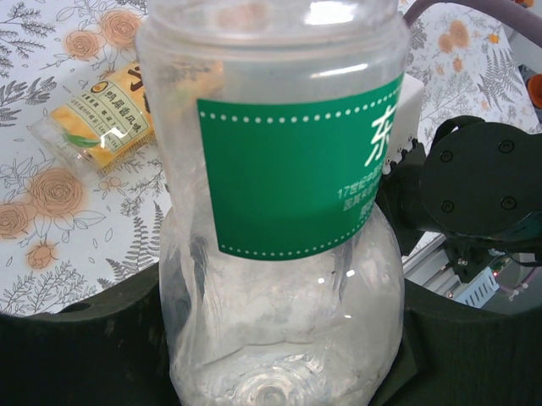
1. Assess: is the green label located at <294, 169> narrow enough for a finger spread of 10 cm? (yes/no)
Yes.
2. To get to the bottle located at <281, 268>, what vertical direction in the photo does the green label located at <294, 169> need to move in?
Down.
